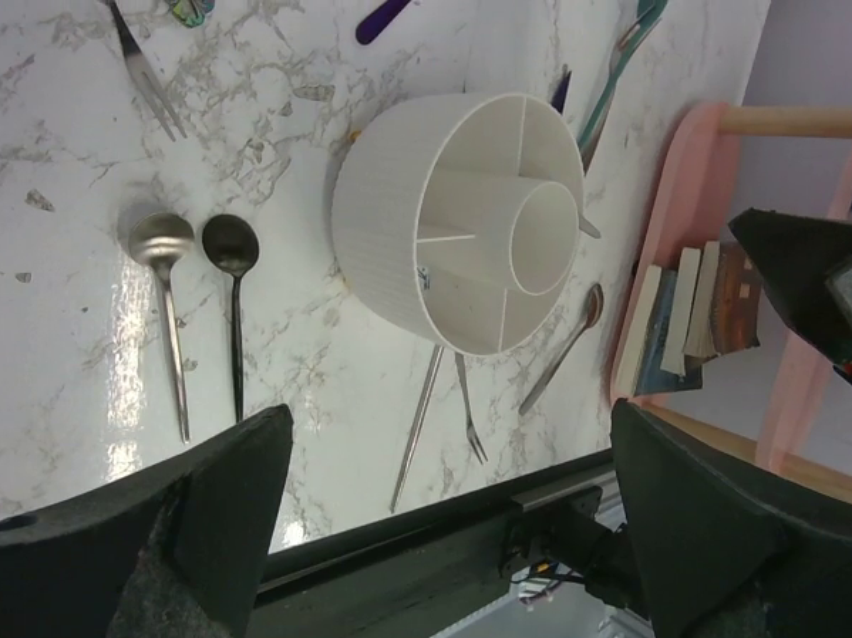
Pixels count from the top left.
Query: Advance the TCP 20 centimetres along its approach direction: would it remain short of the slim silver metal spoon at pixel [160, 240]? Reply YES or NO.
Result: NO.
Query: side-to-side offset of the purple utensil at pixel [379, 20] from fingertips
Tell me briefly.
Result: Should be 4.2 centimetres left.
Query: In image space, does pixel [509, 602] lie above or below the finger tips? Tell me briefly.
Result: In the photo, pixel [509, 602] is below the finger tips.
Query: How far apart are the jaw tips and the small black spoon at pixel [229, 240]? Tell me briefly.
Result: approx 20.0 centimetres
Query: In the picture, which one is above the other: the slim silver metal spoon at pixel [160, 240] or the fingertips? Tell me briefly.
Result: In the picture, the slim silver metal spoon at pixel [160, 240] is above the fingertips.
